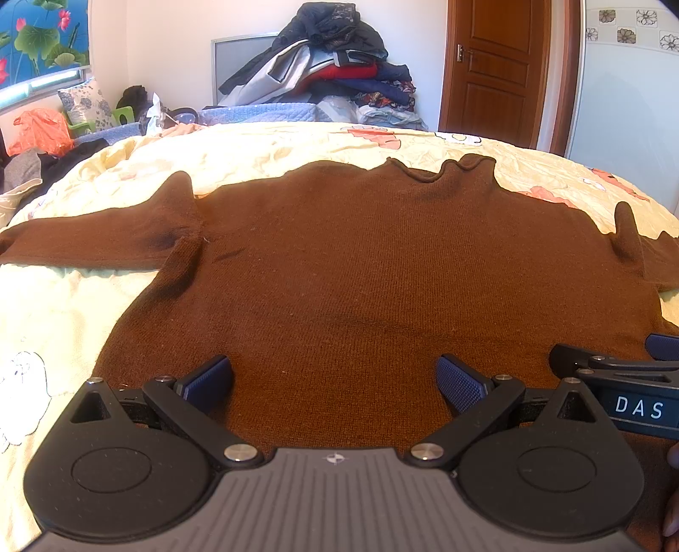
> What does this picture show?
A brown long-sleeved top is spread out on a bed with a pale yellow patterned cover, with black gripper jaws in front and a pile of clothes in the background.
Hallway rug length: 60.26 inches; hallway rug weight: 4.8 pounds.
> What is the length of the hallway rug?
60.26 inches
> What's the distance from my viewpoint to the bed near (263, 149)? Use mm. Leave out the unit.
431
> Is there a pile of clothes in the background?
Yes, there is a heap of clothes near the back wall.
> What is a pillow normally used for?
It is normally used to support the head while resting or sleeping.
